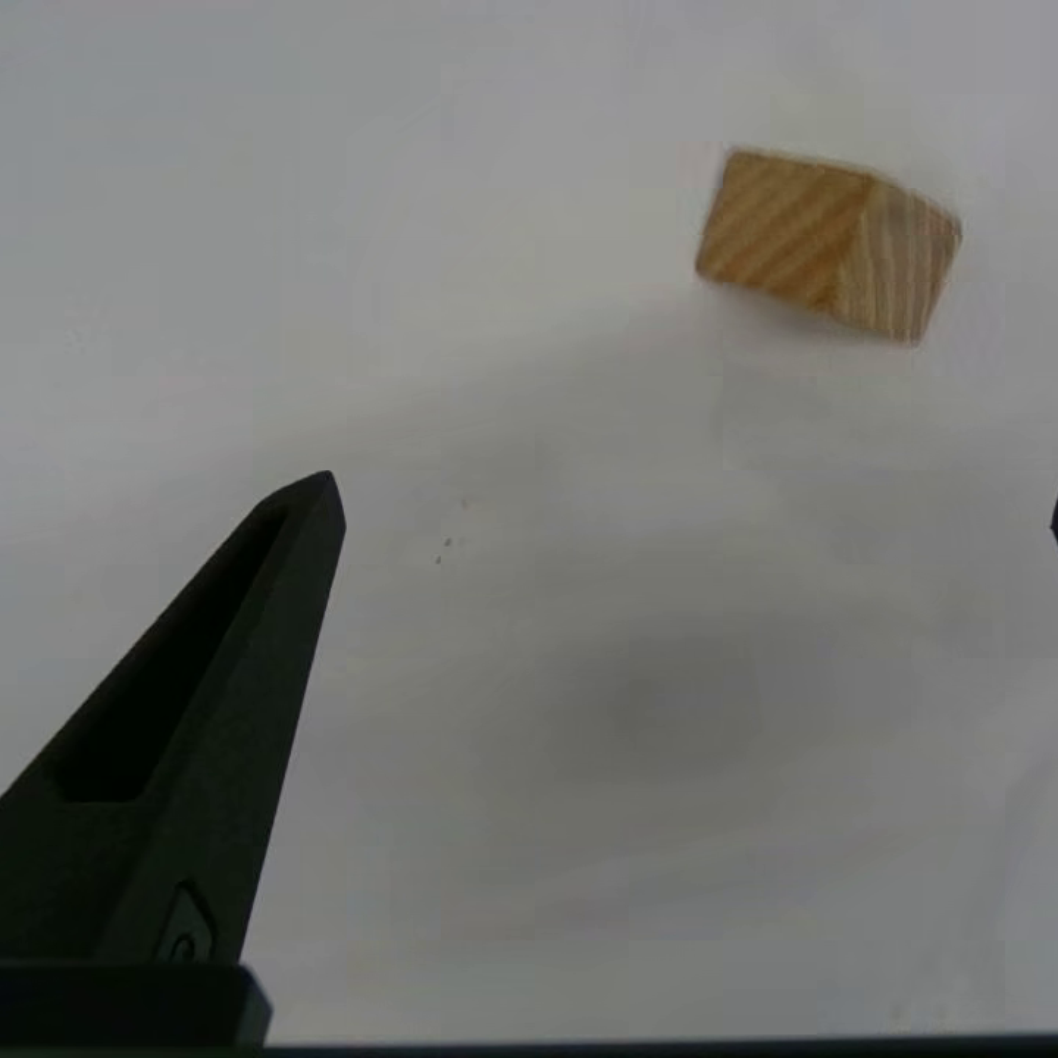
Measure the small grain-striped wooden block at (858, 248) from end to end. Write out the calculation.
Physical size ≈ 4.7 cm
Endpoints: (714, 202), (944, 276)
Size in the image = √((944 − 714)² + (276 − 202)²) = 242 px
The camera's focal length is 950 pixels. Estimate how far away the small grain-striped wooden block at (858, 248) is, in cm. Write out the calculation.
Depth = focal length × physical size / size in the image = 950 × 4.7 / 242 = 18.5 cm
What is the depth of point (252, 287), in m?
0.20
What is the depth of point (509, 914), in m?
0.23
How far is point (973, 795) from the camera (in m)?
0.22
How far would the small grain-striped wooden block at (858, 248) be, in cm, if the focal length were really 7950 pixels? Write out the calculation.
Depth = focal length × physical size / size in the image = 7950 × 4.7 / 242 = 154.4 cm
